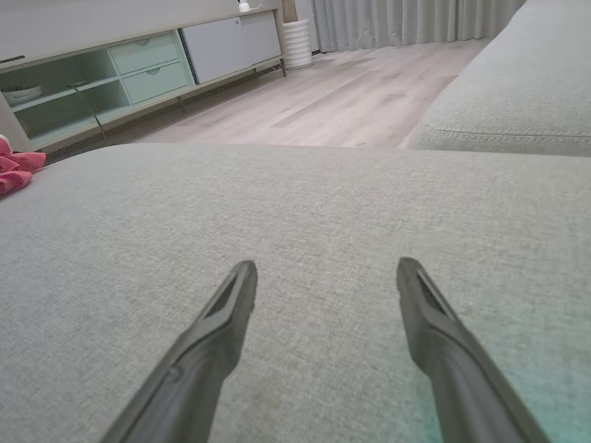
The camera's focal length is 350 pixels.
What's the distance to the low cabinet at column 117, row 81 from the camera position? 1.9m
In this image, is pixel column 418, row 39 over 2m away from the camera? Answer yes or no. yes
